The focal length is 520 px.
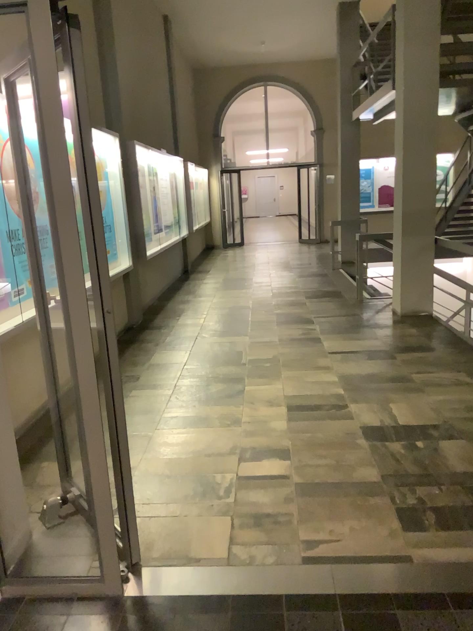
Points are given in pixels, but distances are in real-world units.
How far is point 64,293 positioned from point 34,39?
0.80 m

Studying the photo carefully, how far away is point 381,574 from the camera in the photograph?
204 cm

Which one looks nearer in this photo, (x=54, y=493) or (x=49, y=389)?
(x=49, y=389)

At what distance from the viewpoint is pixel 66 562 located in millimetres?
2184

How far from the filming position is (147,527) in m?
2.41

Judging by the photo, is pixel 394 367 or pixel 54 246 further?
pixel 394 367

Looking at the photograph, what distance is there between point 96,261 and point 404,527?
174 cm

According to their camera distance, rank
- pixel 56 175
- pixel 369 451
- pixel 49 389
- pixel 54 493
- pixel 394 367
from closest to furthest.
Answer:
pixel 56 175 < pixel 49 389 < pixel 54 493 < pixel 369 451 < pixel 394 367

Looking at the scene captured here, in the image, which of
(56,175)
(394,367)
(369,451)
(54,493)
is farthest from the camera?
(394,367)

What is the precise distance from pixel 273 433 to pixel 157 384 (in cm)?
133

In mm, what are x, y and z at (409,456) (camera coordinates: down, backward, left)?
(825, -2916, -971)

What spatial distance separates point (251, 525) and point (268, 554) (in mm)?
224

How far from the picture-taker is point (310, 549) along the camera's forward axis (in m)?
2.19

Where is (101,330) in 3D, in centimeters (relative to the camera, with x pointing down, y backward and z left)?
(8, -194, 50)

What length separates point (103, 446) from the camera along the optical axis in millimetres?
1954

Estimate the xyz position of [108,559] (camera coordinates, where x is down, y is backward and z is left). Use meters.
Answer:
(0.99, -2.06, 0.50)

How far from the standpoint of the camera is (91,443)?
6.28 ft

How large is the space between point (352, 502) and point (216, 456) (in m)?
0.87

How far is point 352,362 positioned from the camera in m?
4.55

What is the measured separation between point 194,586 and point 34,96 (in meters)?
1.84

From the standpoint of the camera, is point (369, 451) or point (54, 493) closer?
point (54, 493)

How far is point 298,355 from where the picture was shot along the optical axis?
15.8 ft

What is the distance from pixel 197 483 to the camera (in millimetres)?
2779
